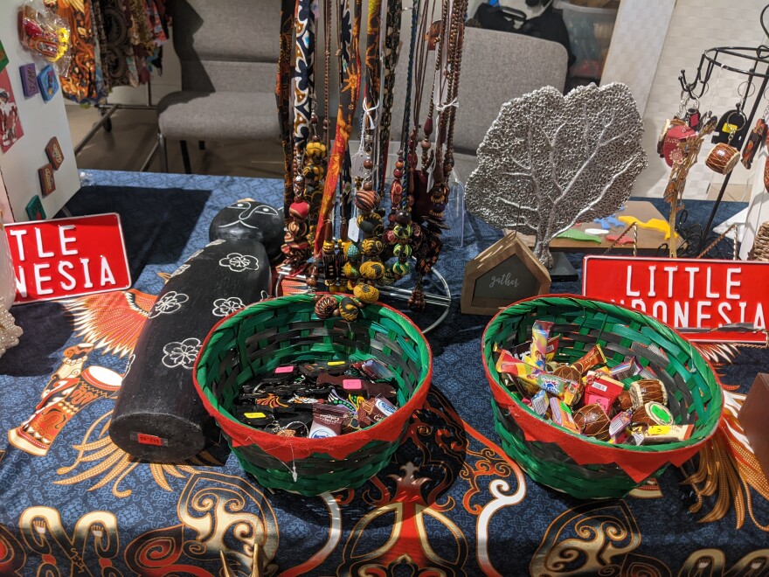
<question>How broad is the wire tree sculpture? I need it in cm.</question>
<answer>26</answer>
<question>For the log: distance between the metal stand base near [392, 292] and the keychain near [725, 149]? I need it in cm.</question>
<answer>49</answer>
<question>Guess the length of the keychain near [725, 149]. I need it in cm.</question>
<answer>9</answer>
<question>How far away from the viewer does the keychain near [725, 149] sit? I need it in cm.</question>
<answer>106</answer>
